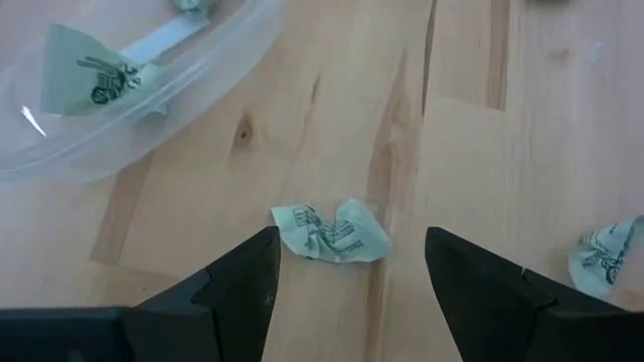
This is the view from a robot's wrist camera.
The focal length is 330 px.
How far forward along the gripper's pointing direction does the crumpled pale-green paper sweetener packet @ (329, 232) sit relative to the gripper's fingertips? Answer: 1.4 inches
